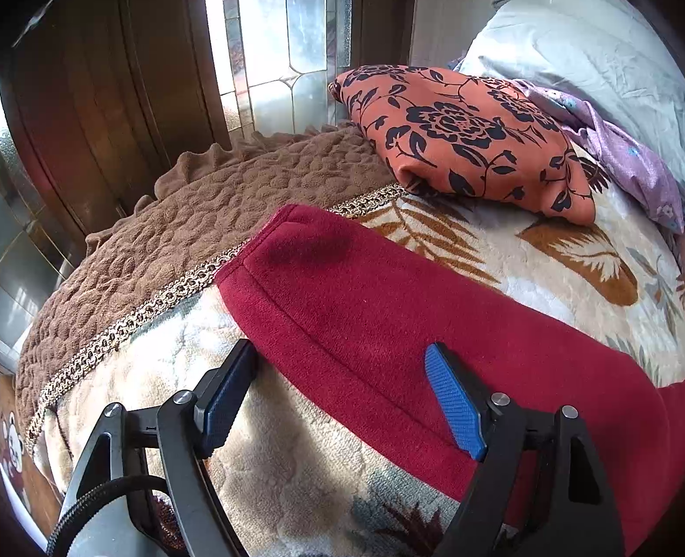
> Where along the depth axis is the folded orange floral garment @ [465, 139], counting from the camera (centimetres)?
roughly 15.4cm
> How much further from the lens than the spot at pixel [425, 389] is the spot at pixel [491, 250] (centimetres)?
roughly 5.8cm
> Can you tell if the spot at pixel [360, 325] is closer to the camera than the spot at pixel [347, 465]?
no
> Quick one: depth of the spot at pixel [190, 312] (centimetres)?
roughly 12.1cm
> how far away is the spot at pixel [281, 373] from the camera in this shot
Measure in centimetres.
roughly 10.9cm
